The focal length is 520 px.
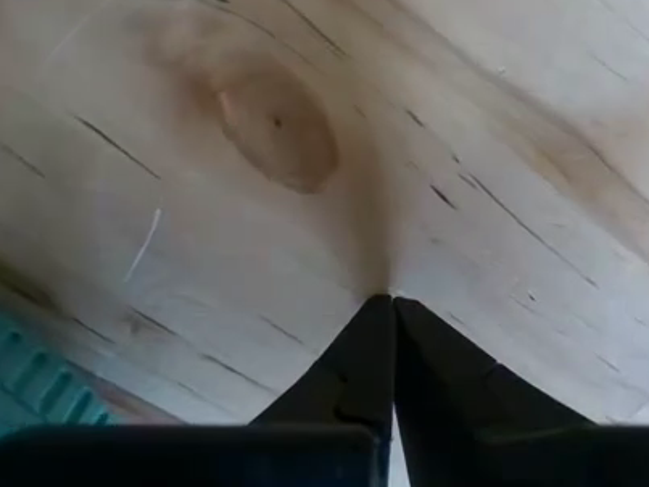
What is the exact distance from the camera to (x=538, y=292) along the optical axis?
0.107 m

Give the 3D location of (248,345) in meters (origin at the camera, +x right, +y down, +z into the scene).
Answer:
(-0.016, 0.021, 0.111)

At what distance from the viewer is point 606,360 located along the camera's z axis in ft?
0.373

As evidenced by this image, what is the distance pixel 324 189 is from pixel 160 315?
4.3 centimetres

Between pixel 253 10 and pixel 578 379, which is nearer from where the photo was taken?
pixel 253 10

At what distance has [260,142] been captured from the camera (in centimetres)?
9.5

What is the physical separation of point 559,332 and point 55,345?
10.7 centimetres

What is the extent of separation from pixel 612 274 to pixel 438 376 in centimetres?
5.9

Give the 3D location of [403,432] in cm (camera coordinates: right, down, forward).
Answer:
(1.4, 3.3, 9.1)

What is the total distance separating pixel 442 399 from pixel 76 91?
0.259 ft

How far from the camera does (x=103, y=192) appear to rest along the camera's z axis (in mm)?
99

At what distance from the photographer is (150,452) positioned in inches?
1.38

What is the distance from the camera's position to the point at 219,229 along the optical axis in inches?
4.00

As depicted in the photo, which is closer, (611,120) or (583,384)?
(611,120)

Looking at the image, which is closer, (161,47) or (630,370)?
(161,47)

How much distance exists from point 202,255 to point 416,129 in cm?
4.8

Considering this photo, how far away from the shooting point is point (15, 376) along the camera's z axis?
97 millimetres

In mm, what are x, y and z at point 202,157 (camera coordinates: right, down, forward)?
(-22, -16, 96)

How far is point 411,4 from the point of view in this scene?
0.285 feet

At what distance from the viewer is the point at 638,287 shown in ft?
0.351

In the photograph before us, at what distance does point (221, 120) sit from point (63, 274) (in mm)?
45
